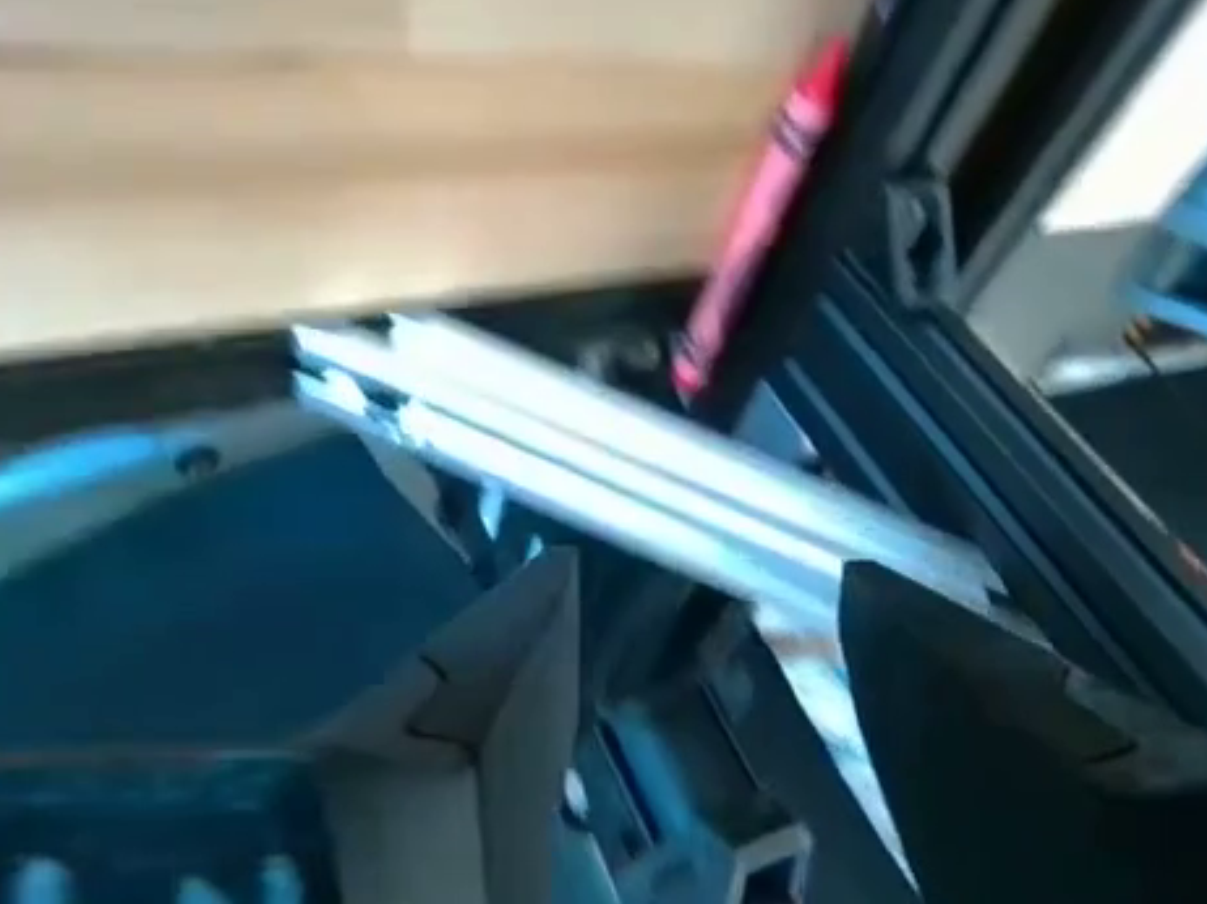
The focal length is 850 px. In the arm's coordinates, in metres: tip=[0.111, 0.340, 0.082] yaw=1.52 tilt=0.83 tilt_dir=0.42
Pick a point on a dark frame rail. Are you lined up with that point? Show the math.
Dark frame rail: pixel (1028, 471)
Going straight down, the gripper lands at: (482, 146)
Error right in the picture ≈ 0.069 m
Error up in the picture ≈ -0.035 m
Picture right, in the arm's axes = (cos(yaw), sin(yaw)) = (cos(1.52), sin(1.52)) = (0.051, 0.999)
Picture up, in the arm's axes = (-sin(yaw), cos(yaw)) = (-0.999, 0.051)
Move = error right × picture right + error up × picture up = 0.069 × (0.051, 0.999) + (-0.035) × (-0.999, 0.051) = (0.038, 0.067) m
New position = tip + move = (0.111, 0.340) + (0.038, 0.067) = (0.149, 0.407) m
Length of the move = √(0.038² + 0.067²) = 0.077 m
Lined up (within 0.02 m)? 0.077 ≥ 0.02, so no
